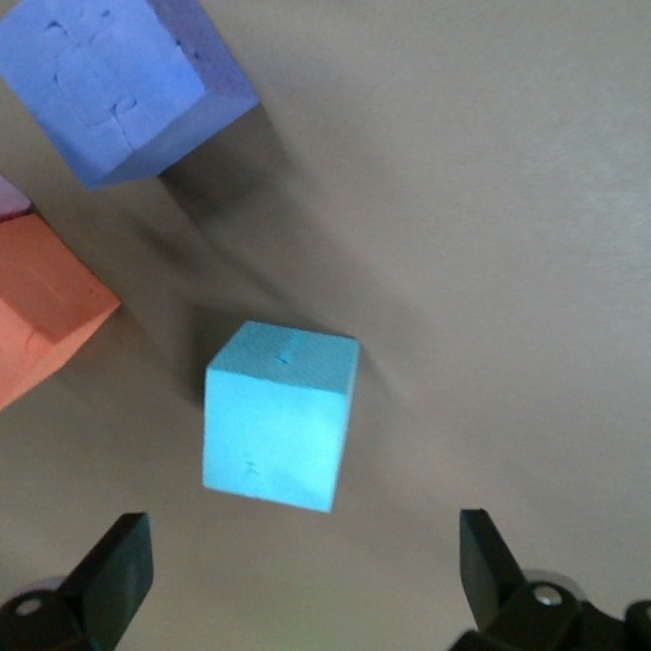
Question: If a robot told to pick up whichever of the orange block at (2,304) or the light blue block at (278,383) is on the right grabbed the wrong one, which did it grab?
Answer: the orange block

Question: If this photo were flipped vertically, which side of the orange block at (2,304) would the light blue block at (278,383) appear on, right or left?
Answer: right

